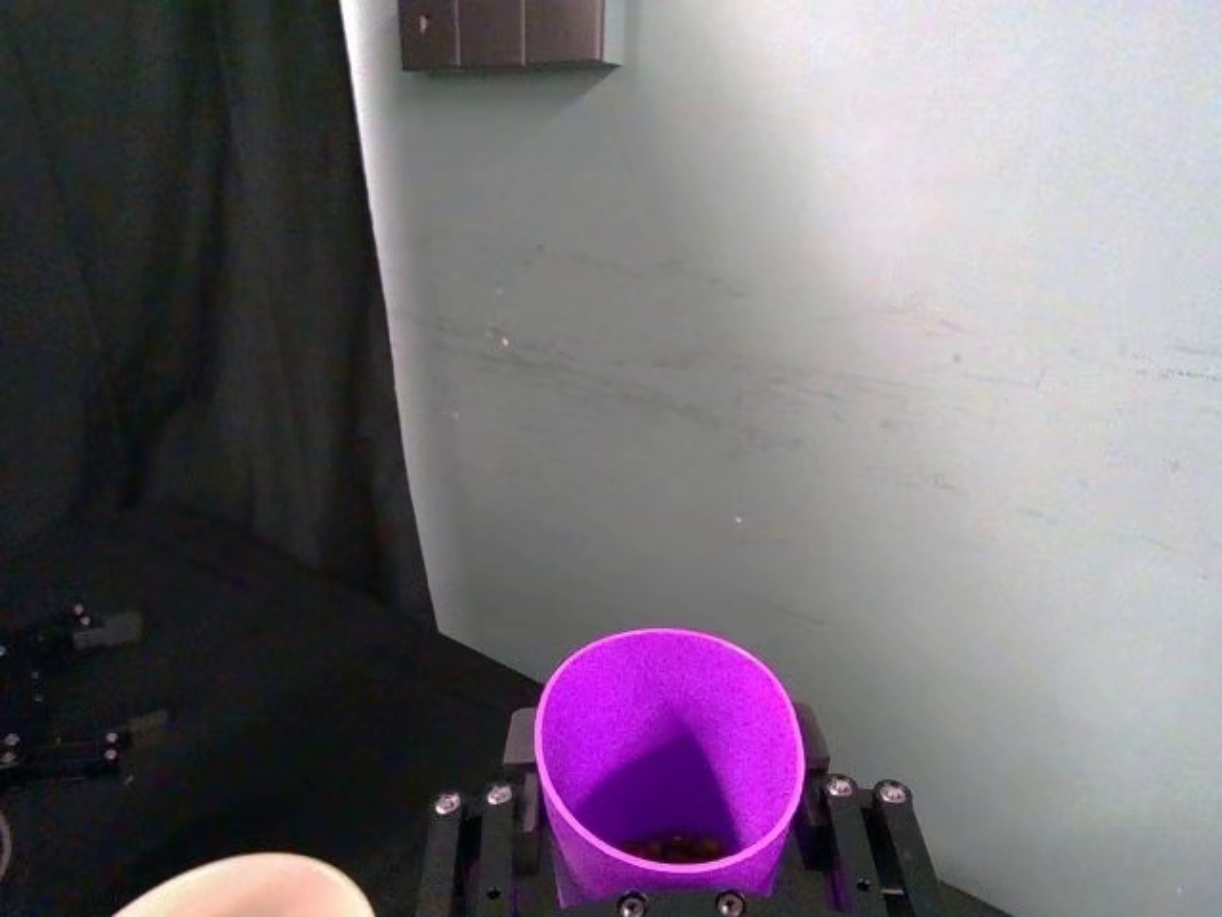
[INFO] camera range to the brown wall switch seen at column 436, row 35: 31.0 in.
